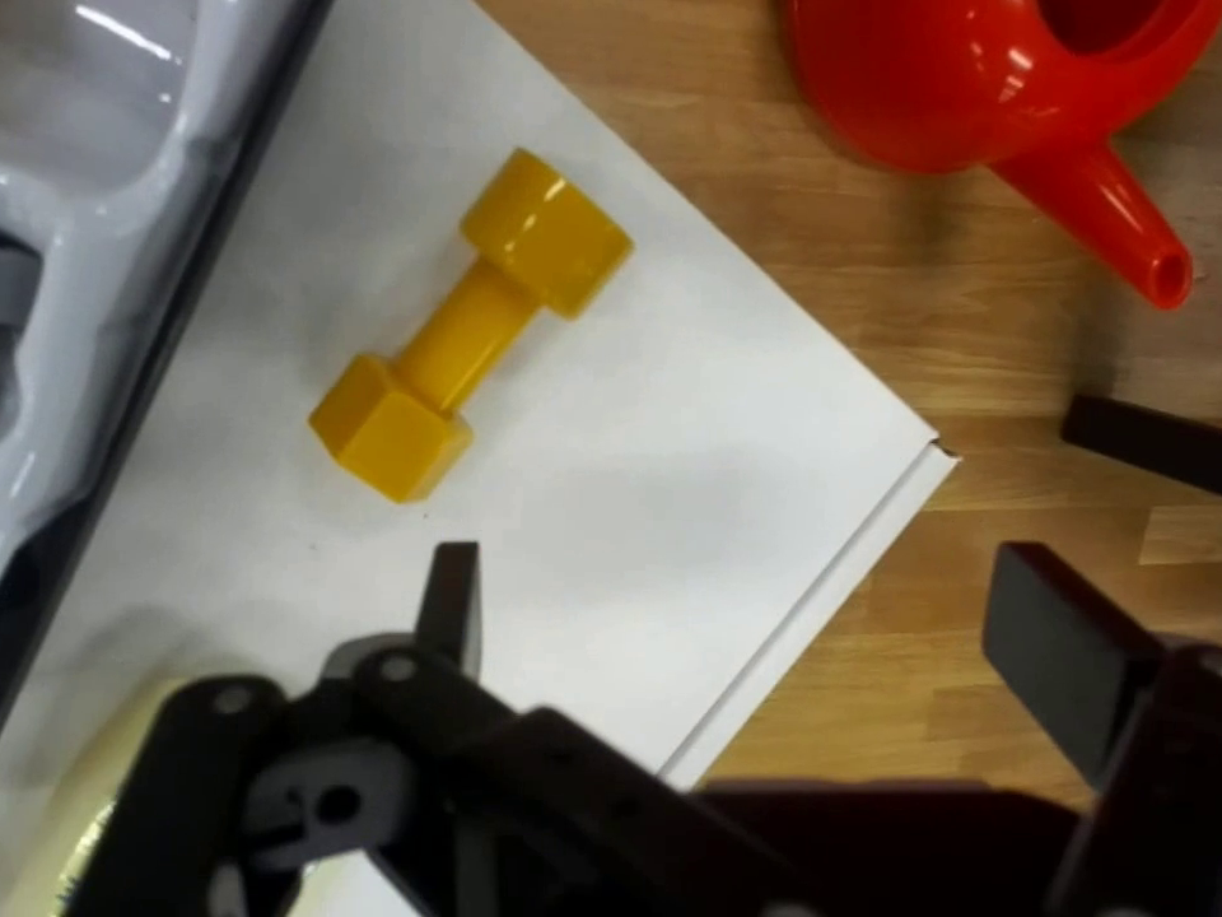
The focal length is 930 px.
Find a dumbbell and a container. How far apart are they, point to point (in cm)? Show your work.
Dumbbell: pixel (463, 334), depth ≈ 17.8 cm
Container: pixel (102, 766), depth ≈ 18.2 cm
Offset in the image plane ≈ 11.0 cm
Depth offset = 18.2 − 17.8 = 0.4 cm
Straight-line distance = √(offset in the image plane² + depth offset²) = √(11.0² + 0.4²) = 11.0 cm
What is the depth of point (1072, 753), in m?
0.134
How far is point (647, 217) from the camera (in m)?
0.198
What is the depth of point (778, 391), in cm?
21.8
